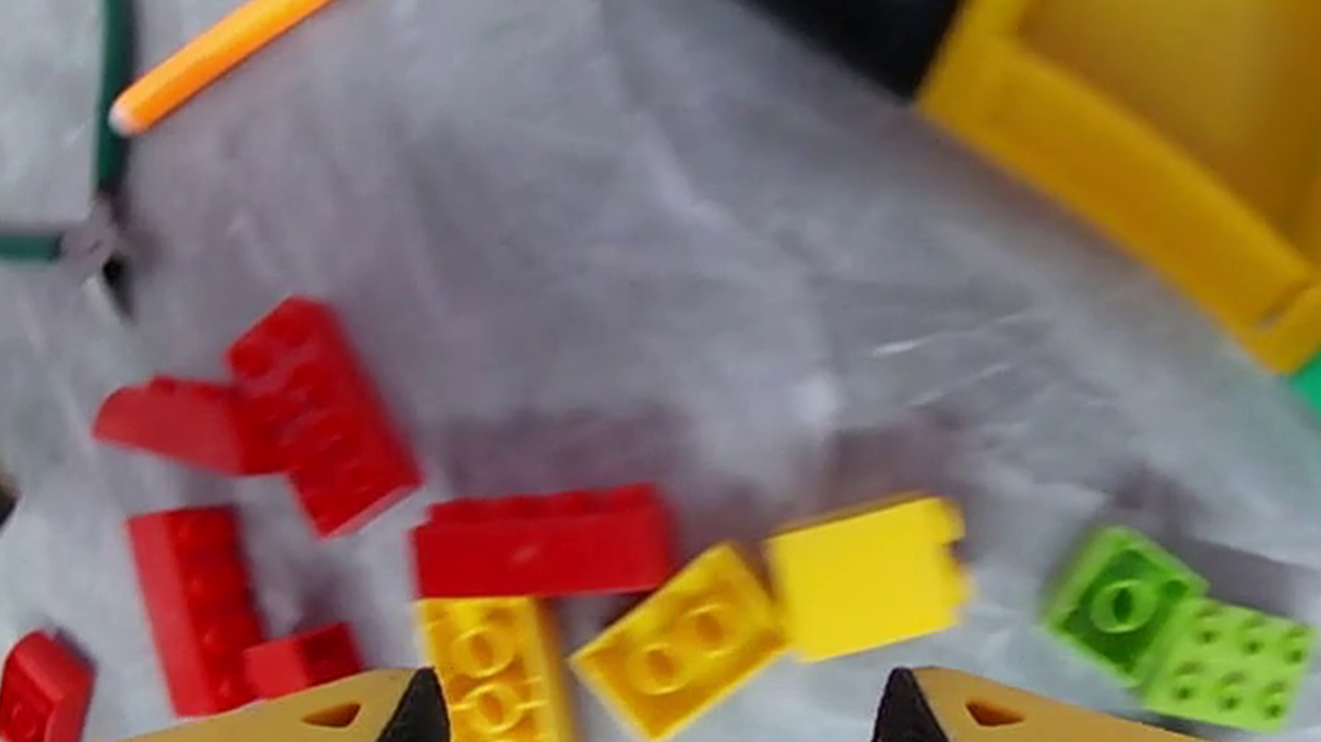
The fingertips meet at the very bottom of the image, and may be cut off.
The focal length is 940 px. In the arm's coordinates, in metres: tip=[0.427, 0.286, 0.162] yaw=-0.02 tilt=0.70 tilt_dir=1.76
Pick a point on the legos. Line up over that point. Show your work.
Legos: at (546, 539)
Going straight down, the gripper lands at: (768, 552)
Error right in the picture ≈ -0.051 m
Error up in the picture ≈ 0.006 m
Picture right, in the arm's axes = (cos(yaw), sin(yaw)) = (cos(-0.02), sin(-0.02)) = (1.000, -0.020)
Picture up, in the arm's axes = (-sin(yaw), cos(yaw)) = (0.020, 1.000)
Move = error right · picture right + error up · picture up = -0.051 · (1.000, -0.020) + 0.006 · (0.020, 1.000) = (-0.051, 0.007) m
Target = tip + move = (0.427, 0.286) + (-0.051, 0.007) = (0.376, 0.293) m
Length of the move = √((-0.051)² + 0.007²) = 0.051 m
Lined up before the move (within 0.02 m)? 0.051 ≥ 0.02, so no
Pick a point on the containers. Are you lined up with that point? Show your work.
Containers: at (1114, 182)
Going straight down, the gripper lands at: (768, 552)
Error right in the picture ≈ 0.087 m
Error up in the picture ≈ 0.085 m
Picture right, in the arm's axes = (cos(yaw), sin(yaw)) = (cos(-0.02), sin(-0.02)) = (1.000, -0.020)
Picture up, in the arm's axes = (-sin(yaw), cos(yaw)) = (0.020, 1.000)
Move = error right · picture right + error up · picture up = 0.087 · (1.000, -0.020) + 0.085 · (0.020, 1.000) = (0.089, 0.083) m
Target = tip + move = (0.427, 0.286) + (0.089, 0.083) = (0.516, 0.369) m
Length of the move = √(0.089² + 0.083²) = 0.122 m
Lined up (within 0.02 m)? 0.122 ≥ 0.02, so no
